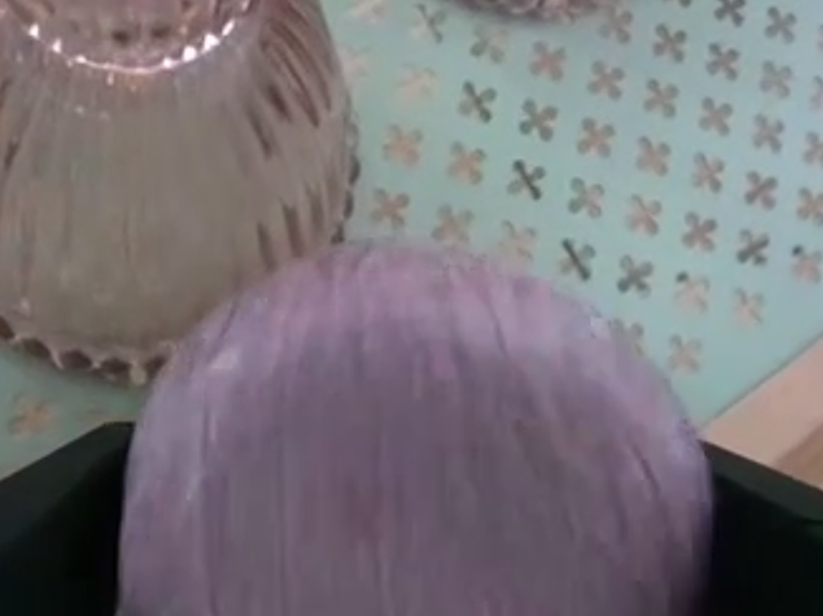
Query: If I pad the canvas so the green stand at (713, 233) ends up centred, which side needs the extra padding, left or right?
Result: Right.
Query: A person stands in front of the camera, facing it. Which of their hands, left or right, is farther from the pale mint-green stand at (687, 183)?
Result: Right.
